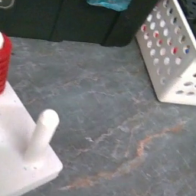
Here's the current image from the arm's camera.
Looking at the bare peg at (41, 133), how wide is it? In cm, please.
1.4 centimetres
